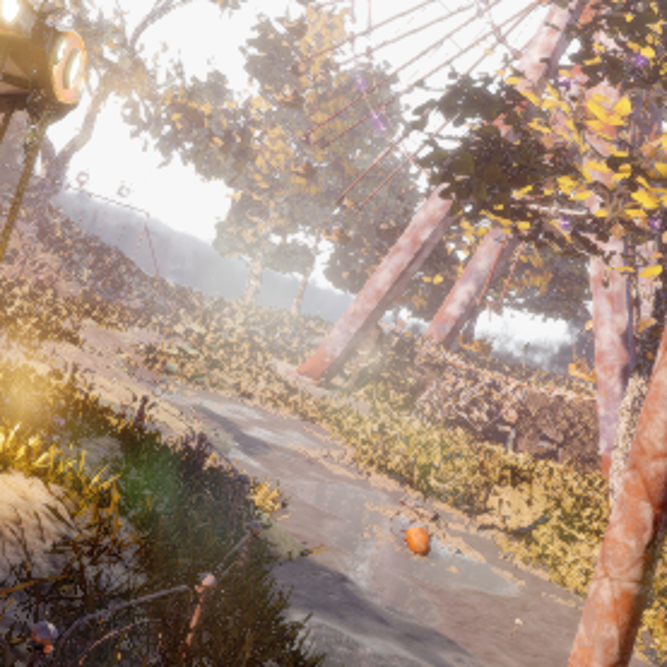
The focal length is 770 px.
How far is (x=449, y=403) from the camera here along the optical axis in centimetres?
3668

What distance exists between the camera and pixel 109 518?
6.91 meters

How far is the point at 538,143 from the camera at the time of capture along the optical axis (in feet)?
79.7

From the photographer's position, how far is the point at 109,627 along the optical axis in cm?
561

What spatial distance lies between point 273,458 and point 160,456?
8587mm

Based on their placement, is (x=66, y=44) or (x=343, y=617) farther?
(x=343, y=617)

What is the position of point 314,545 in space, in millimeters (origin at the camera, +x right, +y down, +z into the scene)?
(-445, 3548, 13926)

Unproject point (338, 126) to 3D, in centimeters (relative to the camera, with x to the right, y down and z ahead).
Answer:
(23, -1959, 7140)

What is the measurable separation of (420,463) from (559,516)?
385 cm

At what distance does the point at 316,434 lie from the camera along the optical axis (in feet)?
86.6

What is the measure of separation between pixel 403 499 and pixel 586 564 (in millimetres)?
4216

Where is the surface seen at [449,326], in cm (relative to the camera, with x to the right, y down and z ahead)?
(617, -67, 4537)

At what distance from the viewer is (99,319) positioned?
29789mm

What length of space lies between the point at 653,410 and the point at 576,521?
780 inches

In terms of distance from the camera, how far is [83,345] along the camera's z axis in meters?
23.9

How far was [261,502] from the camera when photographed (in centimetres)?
1491

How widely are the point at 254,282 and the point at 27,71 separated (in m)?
72.4

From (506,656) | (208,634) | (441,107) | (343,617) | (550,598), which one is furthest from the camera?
(441,107)

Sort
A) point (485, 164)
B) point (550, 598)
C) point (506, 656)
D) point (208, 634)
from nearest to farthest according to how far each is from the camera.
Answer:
point (208, 634) < point (506, 656) < point (550, 598) < point (485, 164)

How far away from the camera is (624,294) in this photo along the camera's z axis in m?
33.1

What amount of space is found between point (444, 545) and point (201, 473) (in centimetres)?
738

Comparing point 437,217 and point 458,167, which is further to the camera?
point 437,217

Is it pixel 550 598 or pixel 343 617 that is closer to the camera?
pixel 343 617
